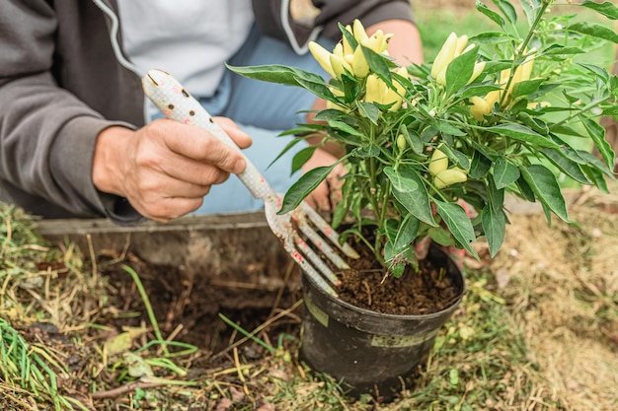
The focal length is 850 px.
In the real world, how long is the black plastic pot? Answer in inches. Return JSON.

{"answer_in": 6.7}

What's the real length of the hand fork near (257, 186), longest dimension? Answer in inches. Return JSON.

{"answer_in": 11.1}

